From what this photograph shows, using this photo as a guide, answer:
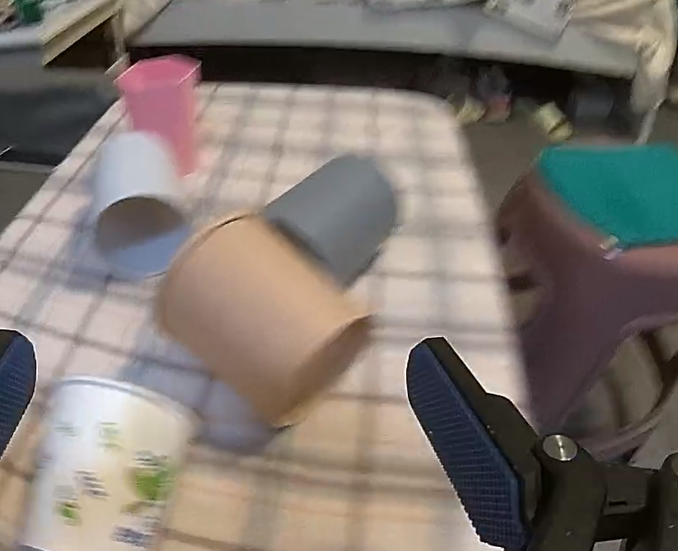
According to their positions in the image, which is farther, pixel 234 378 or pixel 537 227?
pixel 537 227

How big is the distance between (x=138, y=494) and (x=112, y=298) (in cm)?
17.3

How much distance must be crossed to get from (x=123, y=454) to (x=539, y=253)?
1.569ft

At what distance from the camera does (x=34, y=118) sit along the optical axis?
2.470 ft

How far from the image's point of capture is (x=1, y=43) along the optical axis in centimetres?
84.4

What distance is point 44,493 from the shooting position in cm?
16.8

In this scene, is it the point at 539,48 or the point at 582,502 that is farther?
the point at 539,48

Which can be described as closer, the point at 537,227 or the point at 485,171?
the point at 537,227

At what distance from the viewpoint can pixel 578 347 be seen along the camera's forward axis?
52.5cm

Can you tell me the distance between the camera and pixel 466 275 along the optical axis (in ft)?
1.177

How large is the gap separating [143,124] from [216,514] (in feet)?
1.000

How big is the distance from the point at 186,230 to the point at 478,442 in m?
0.282

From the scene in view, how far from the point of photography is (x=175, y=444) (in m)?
0.208

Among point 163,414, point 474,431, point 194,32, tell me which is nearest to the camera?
point 474,431

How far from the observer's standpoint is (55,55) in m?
0.995

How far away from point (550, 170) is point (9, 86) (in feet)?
2.869

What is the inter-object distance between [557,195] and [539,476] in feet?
1.648

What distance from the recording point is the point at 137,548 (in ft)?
0.579

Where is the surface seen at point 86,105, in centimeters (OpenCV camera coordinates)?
(-41.6, -28.2, 74.0)

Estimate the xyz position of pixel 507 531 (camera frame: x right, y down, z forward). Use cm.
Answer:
(3.0, 4.3, 7.4)

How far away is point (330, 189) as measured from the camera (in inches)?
12.36

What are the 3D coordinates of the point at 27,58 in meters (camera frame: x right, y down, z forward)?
(-0.664, -0.465, 0.876)

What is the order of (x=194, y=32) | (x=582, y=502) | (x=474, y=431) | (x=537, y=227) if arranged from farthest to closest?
(x=194, y=32) > (x=537, y=227) > (x=474, y=431) > (x=582, y=502)
